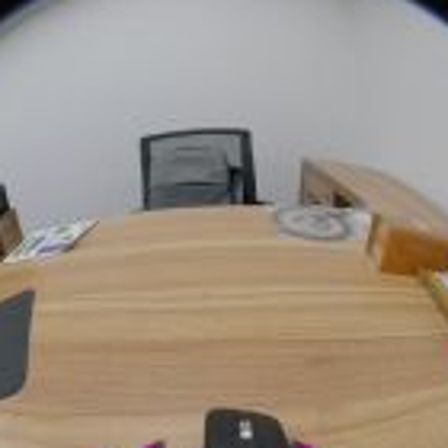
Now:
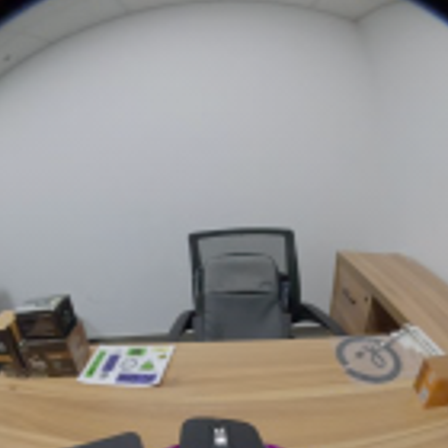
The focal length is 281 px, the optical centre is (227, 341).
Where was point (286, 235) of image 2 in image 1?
[242, 135]
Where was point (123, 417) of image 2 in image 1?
[28, 280]
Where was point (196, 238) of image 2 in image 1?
[148, 141]
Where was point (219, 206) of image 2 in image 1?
[182, 120]
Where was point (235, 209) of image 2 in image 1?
[199, 122]
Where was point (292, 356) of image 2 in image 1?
[218, 217]
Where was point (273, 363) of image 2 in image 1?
[194, 222]
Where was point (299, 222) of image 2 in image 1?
[266, 134]
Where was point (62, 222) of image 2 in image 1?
[29, 152]
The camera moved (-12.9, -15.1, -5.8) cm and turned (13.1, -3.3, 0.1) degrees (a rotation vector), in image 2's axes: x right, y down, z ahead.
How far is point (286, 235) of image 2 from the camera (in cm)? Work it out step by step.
Match in image 1: (242, 135)
Lens distortion: too large to triangulate
Estimated depth ≈ 106.7 cm
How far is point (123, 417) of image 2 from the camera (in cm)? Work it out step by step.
Match in image 1: (28, 280)
Lens distortion: too large to triangulate
Estimated depth ≈ 47.2 cm
